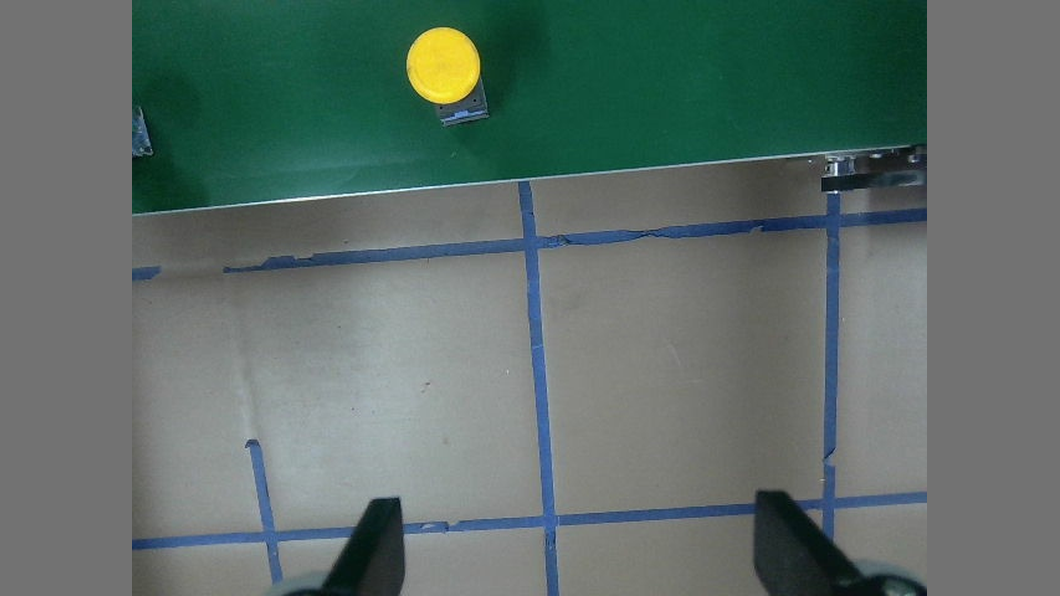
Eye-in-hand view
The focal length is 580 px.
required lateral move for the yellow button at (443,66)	Left.
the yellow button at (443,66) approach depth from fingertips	18.8 centimetres.
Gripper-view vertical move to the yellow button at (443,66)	Up.
